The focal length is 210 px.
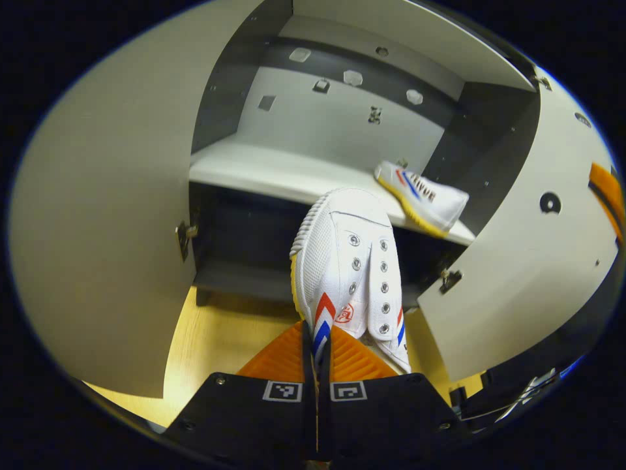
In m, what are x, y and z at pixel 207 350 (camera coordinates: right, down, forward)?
(-0.178, 0.220, 0.267)

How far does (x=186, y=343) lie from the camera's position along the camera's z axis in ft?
0.867

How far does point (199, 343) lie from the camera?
0.898 ft

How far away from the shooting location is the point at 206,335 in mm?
290

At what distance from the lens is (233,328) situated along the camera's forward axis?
0.321 metres

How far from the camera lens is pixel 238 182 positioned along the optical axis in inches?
8.58

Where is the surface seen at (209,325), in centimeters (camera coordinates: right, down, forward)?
(-18.5, 18.2, 30.8)

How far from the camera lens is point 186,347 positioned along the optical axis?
0.845 feet

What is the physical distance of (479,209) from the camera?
27.4cm

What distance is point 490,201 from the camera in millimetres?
252

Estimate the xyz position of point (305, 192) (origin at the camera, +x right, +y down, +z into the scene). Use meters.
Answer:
(-0.009, -0.056, 0.235)

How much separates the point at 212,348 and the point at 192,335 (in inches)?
1.78

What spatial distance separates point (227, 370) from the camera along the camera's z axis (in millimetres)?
249

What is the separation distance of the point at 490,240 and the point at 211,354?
505 mm
